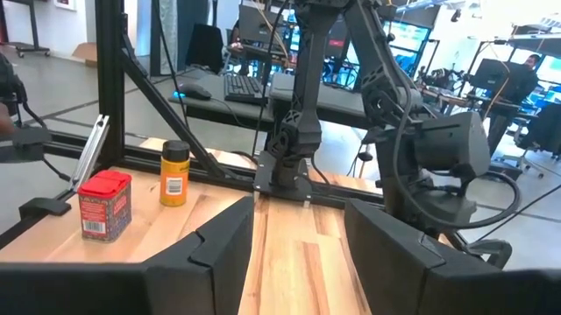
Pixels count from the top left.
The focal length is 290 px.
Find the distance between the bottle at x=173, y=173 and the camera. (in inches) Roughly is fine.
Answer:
19
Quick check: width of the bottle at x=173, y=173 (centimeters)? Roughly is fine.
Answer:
4
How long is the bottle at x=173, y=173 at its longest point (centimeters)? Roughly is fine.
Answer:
12
